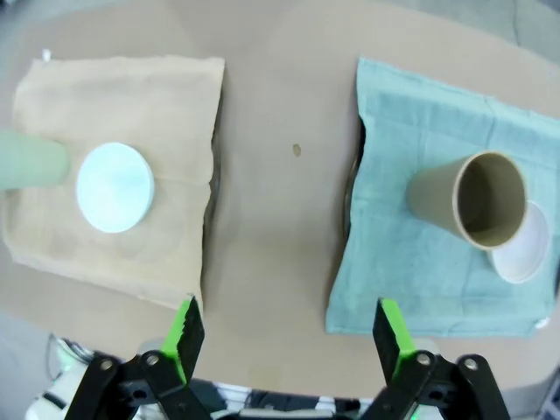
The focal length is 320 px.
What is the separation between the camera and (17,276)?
0.51m

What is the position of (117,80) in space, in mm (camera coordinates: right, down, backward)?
(-217, -197, -384)

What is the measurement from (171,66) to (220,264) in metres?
0.28

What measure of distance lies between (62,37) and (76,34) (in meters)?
0.04

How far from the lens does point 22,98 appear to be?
0.40 meters

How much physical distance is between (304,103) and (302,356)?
347 mm

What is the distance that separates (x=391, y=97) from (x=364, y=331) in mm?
308

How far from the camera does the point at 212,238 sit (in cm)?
42.9

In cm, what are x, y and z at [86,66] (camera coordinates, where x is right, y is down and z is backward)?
(-28.1, -23.1, -38.6)

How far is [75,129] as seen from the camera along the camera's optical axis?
15.44 inches

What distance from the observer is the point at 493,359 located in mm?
373

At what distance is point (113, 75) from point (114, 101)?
41 mm

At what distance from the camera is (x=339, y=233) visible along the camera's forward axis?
1.312 feet

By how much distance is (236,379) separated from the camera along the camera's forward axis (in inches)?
17.78

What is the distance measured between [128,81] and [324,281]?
0.38 meters

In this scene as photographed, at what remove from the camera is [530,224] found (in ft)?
1.10

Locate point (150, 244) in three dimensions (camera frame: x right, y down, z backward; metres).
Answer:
(-0.159, 0.032, -0.396)

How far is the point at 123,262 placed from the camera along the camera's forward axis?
1.334ft
